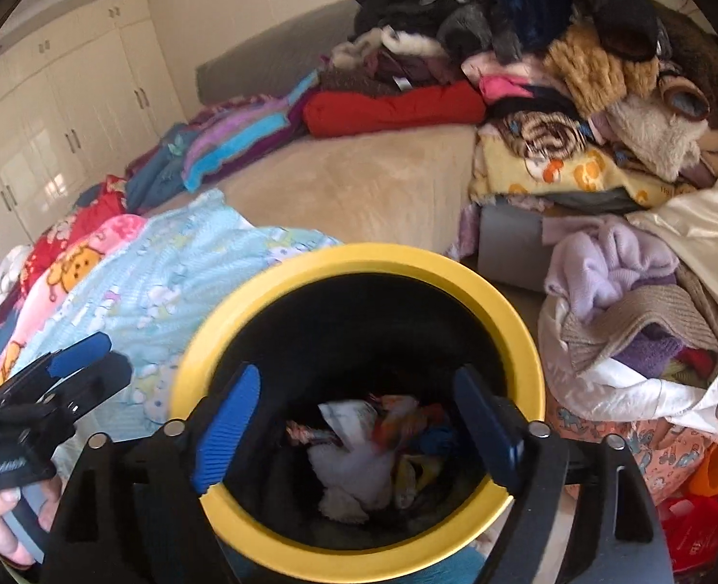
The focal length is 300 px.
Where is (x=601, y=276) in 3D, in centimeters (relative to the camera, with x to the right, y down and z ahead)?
(35.2, -2.3, 32.4)

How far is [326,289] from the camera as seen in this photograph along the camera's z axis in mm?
289

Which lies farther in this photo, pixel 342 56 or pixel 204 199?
pixel 342 56

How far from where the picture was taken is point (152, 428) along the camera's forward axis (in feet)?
0.72

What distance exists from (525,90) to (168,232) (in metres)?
0.89

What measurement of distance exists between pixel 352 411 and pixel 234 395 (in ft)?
0.96

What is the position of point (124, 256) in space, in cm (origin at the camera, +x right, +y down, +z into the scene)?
(-52.4, -7.8, 50.6)

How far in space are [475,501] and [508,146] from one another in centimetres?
73.1

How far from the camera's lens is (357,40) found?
0.68 meters

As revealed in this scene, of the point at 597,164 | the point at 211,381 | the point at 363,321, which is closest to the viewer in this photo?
the point at 211,381

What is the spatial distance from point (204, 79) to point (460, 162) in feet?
7.24

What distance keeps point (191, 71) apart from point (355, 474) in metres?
3.16

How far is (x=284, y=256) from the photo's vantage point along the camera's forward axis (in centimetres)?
36.1

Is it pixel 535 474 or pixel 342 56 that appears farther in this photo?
pixel 342 56

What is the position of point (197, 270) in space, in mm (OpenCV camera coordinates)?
(-229, -31, 377)

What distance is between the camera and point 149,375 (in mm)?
257

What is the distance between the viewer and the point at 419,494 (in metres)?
0.29

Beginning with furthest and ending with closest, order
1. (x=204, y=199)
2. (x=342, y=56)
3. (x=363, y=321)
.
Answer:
1. (x=342, y=56)
2. (x=204, y=199)
3. (x=363, y=321)

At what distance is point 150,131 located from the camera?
2059mm

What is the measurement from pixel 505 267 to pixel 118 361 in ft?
2.69

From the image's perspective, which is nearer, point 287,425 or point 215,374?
point 215,374

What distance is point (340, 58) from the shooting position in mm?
728

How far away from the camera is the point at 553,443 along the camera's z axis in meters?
0.06
